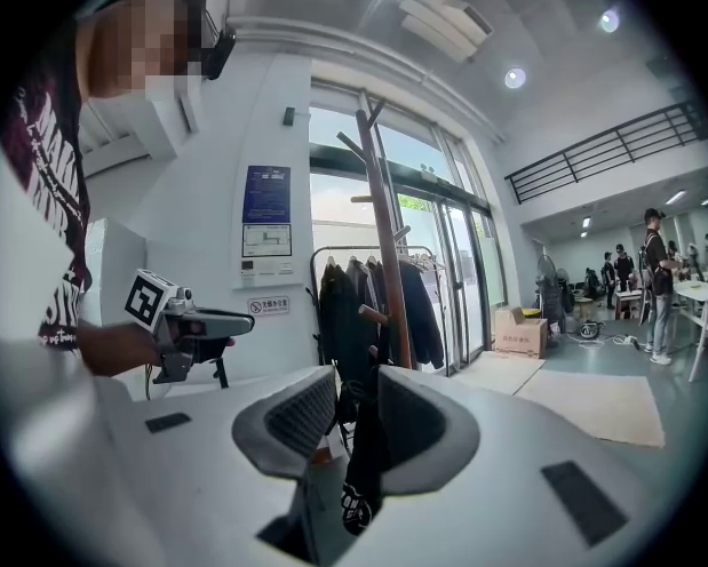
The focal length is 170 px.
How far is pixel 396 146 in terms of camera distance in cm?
208.3

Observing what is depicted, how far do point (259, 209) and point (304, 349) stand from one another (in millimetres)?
919

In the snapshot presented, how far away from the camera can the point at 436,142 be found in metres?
2.676

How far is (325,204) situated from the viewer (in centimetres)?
154.1

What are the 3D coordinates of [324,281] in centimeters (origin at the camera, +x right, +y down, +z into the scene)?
(-18.6, -1.1, 107.1)

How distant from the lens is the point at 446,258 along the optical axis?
2.038m

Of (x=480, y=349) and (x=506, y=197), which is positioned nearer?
(x=480, y=349)

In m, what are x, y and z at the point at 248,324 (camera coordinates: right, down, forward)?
(-0.166, 0.064, 0.246)

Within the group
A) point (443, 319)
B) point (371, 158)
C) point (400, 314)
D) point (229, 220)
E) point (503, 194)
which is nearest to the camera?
point (400, 314)

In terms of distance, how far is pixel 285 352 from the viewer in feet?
3.159

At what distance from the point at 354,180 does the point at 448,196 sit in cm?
153.6

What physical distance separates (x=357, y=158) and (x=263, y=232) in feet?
4.410

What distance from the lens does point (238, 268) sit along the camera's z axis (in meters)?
0.903

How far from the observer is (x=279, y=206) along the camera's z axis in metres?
1.021

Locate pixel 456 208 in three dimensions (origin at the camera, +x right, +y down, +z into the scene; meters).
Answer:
(1.618, -1.187, 2.357)

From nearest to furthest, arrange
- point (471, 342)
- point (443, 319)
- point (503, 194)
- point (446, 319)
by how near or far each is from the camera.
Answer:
point (443, 319) → point (446, 319) → point (471, 342) → point (503, 194)

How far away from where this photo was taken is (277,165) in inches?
40.88

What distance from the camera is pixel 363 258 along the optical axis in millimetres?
1219

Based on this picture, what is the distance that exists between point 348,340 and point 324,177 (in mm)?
1548

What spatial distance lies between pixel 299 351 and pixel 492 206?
13.450ft

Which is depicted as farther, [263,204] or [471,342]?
[471,342]

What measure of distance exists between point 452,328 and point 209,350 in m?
2.363

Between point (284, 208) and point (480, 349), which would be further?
point (480, 349)
